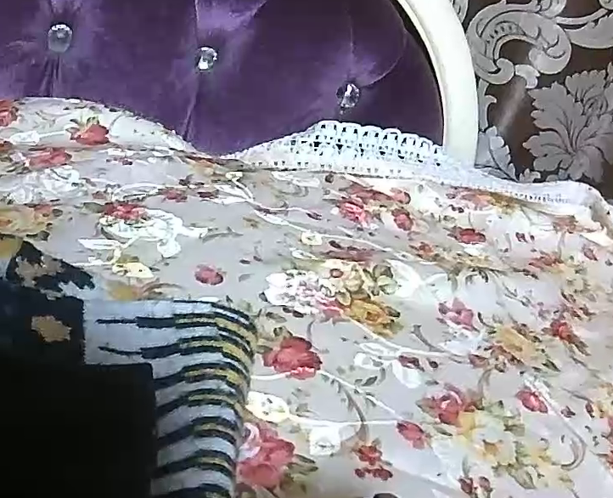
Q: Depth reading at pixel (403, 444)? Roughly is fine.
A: 21 cm
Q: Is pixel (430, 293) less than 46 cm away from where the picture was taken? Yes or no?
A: yes
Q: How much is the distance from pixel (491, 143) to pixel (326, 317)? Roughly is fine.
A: 32 cm
